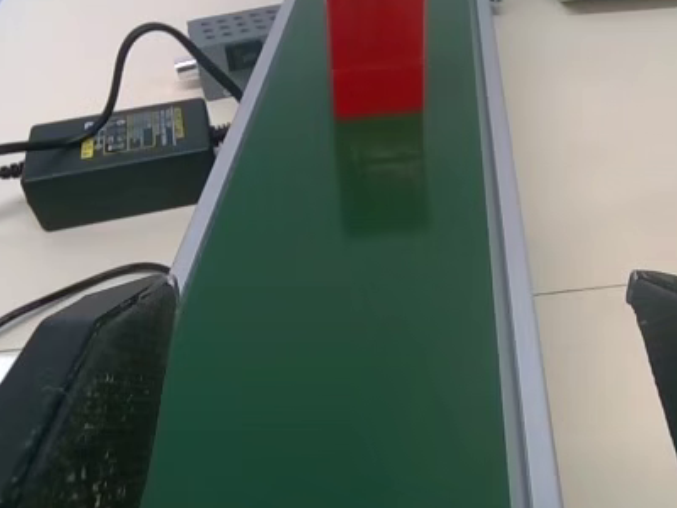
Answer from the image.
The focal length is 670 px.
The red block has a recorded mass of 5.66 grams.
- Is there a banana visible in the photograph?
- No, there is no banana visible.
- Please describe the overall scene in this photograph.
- A long green surface with grey metallic edges extends away from the camera across a pale tabletop, with a red block resting near its far end. To the left lie a black power adapter with a label, dark cables and a grey device. Dark gripper fingers are visible at the left and right edges of the view.
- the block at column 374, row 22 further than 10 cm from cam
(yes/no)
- Yes.
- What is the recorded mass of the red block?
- 5.66 grams
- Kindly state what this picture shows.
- The picture shows a red block on a long green strip with grey edges, seen between two dark gripper fingers, with electrical equipment to the left.
